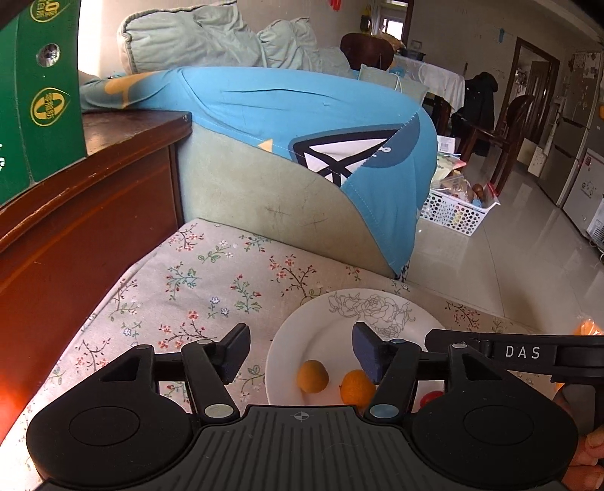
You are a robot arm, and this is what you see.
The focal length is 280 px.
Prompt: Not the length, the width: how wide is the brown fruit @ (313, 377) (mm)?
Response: 27 mm

